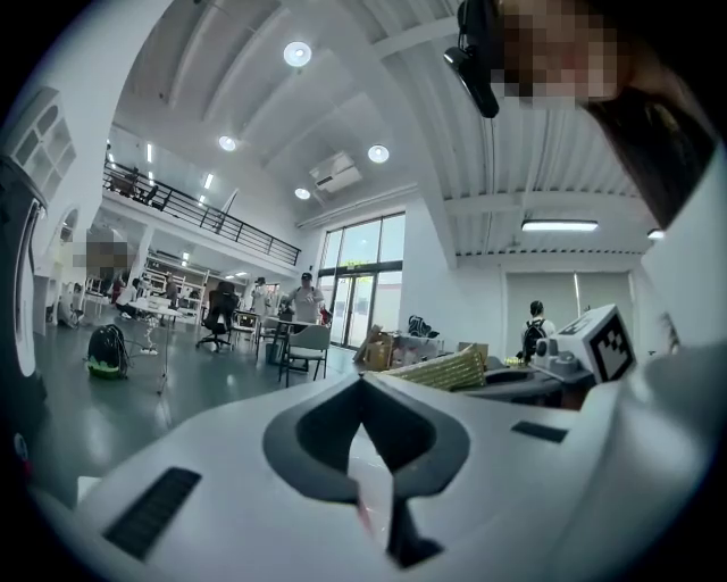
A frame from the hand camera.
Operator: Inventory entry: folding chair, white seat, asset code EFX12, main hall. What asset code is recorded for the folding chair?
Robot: The folding chair's asset code is EFX12.
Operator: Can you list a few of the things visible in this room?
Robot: Chairs, tables, backpacks, ceiling lights, boxes, people
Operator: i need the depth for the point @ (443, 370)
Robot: 0.15 metres
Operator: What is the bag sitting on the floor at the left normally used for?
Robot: A backpack is normally used for carrying personal belongings on your back.
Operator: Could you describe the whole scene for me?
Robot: This is a fisheye view of a bright, high-ceilinged indoor space with white walls, a dark greenish floor and a railed upper level. Several people are around the room among tables and chairs, with tall windows at the back. In the foreground is a pale device with dark gripper-like parts, and a person leans in at the upper right.
